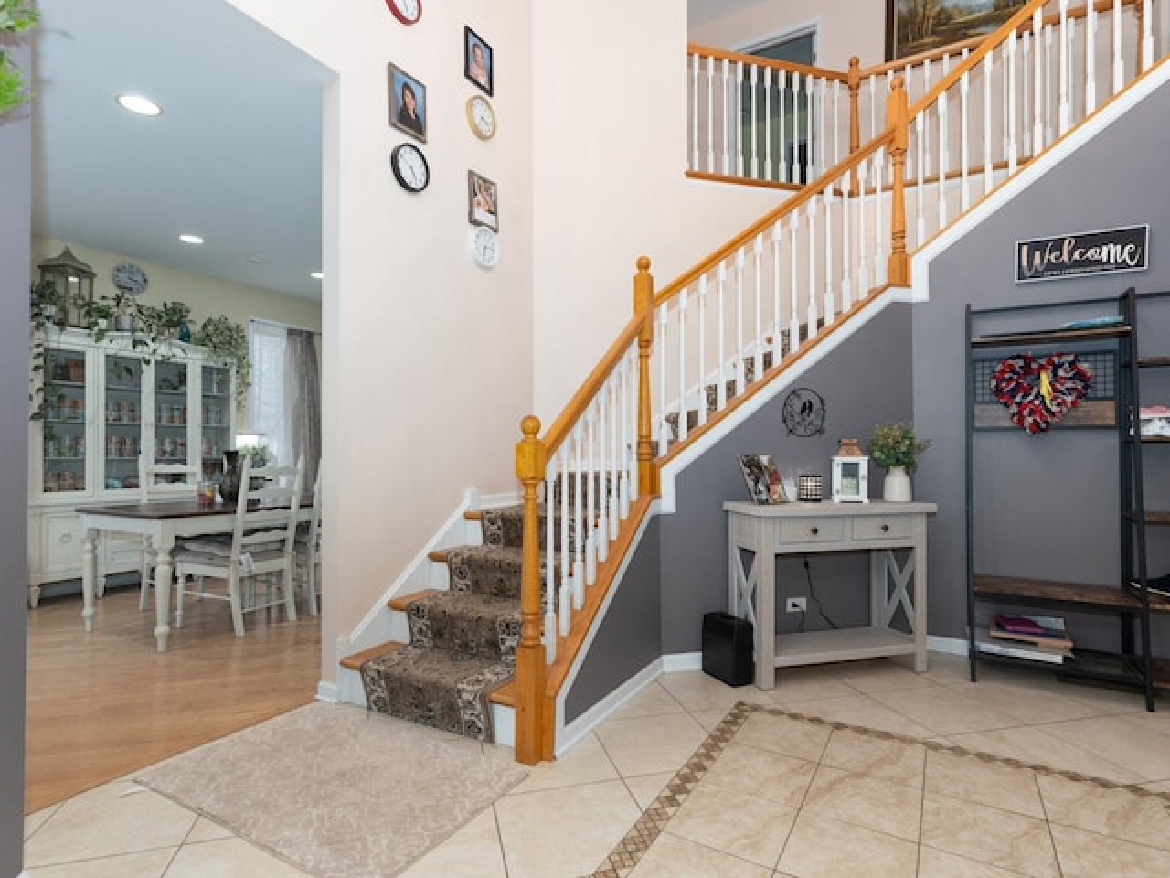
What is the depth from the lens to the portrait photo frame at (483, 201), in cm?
383.7
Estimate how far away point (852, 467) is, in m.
3.152
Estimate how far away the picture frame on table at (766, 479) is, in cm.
310.4
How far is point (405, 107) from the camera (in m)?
3.203
